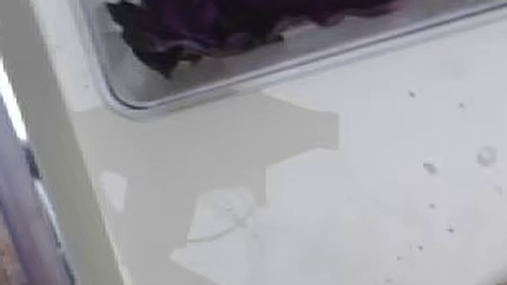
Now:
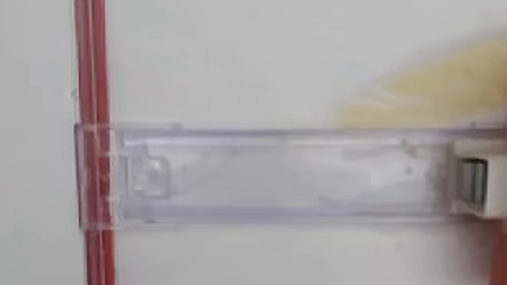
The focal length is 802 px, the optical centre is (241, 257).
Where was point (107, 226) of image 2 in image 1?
out of view
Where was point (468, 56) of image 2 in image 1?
out of view
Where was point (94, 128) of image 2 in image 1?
out of view
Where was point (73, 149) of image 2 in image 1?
out of view
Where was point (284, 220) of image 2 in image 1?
out of view
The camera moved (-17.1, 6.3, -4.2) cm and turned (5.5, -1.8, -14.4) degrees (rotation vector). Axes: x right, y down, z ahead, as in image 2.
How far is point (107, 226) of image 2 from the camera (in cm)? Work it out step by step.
In image 1: out of view, so can't triangulate
Estimated depth ≈ 30.0 cm
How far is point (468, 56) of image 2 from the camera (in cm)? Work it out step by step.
In image 1: out of view, so can't triangulate
Estimated depth ≈ 28.4 cm
